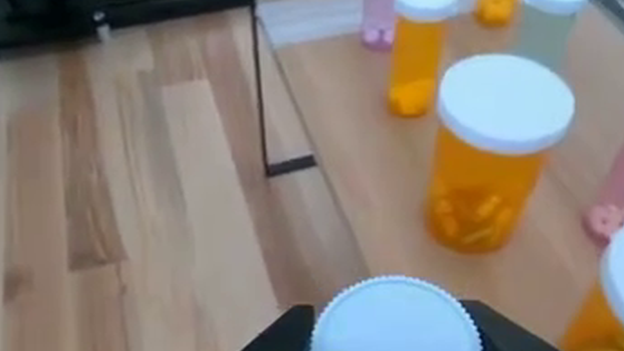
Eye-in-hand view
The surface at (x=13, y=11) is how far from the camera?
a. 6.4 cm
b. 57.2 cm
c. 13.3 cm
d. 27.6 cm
b

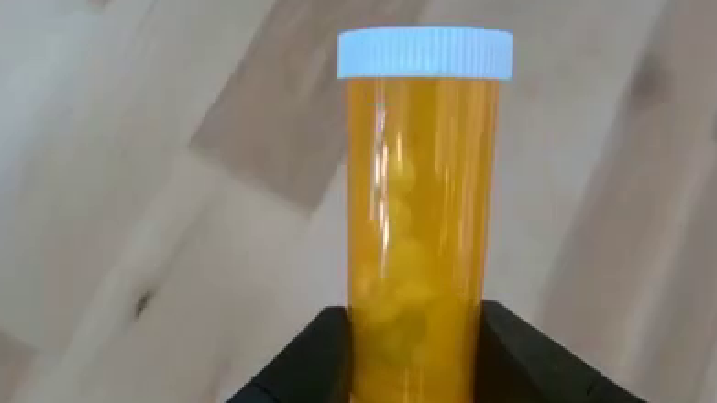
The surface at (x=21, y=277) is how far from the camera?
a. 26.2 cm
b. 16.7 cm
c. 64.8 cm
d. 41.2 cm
b

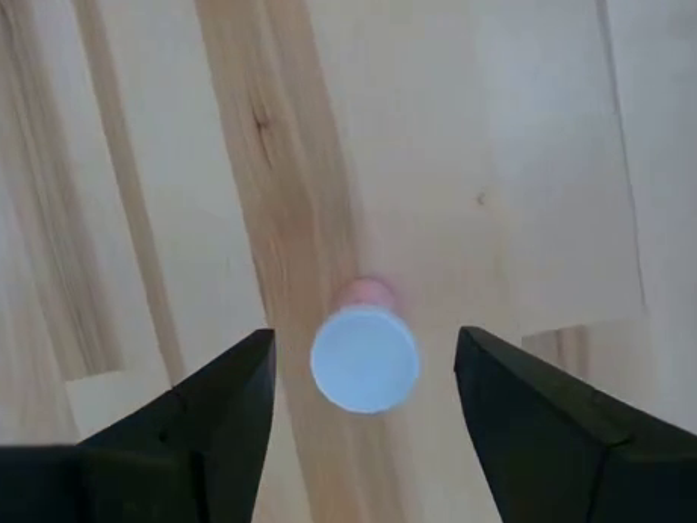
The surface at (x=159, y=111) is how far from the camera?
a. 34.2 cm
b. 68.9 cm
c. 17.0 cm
c

